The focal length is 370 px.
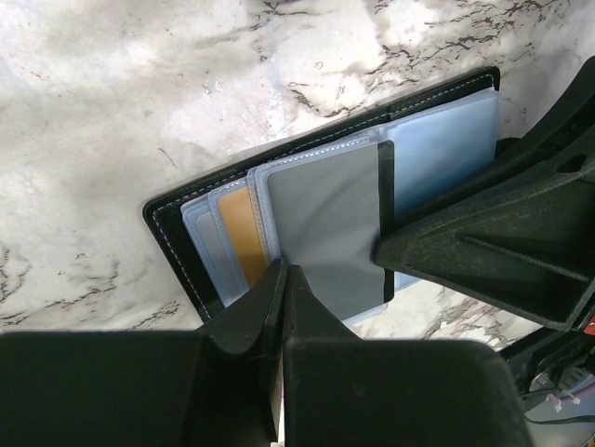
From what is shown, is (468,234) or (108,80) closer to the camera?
(108,80)

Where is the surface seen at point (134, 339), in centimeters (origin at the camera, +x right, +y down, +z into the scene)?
(-1.5, 1.0, 3.3)

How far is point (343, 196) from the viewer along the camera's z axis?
5.89 inches

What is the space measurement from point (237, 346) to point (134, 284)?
0.293 feet

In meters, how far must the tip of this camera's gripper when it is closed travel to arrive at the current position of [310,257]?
0.014

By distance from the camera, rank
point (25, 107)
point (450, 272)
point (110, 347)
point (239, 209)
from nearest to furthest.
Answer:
point (110, 347), point (25, 107), point (239, 209), point (450, 272)

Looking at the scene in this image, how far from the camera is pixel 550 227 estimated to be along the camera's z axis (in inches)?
5.70

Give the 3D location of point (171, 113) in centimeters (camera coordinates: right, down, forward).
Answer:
(-4.1, -3.7, 11.7)

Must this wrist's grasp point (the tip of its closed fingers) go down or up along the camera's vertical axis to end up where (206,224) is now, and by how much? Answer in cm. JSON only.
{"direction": "up", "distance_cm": 2.0}

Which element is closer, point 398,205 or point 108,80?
point 108,80

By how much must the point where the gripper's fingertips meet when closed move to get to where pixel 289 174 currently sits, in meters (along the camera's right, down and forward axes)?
(0.002, -0.039, -0.012)

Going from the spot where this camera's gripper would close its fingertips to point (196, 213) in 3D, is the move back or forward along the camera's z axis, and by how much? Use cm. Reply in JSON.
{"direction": "back", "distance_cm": 1.8}

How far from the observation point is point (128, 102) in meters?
0.110

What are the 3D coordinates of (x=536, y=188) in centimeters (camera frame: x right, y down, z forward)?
(8.9, -1.5, 13.5)

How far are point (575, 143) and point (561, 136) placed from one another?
1.5cm

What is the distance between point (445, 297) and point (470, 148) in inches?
4.32

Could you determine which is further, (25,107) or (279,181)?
(279,181)

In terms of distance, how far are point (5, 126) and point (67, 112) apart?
0.016 meters

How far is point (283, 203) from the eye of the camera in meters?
0.141

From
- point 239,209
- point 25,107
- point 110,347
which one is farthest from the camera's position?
point 239,209

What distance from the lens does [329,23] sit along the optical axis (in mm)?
124

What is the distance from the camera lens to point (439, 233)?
153 millimetres

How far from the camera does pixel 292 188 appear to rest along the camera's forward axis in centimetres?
13.9

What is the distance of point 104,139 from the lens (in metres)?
0.112

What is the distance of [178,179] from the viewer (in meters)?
0.127

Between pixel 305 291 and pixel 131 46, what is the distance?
0.287ft
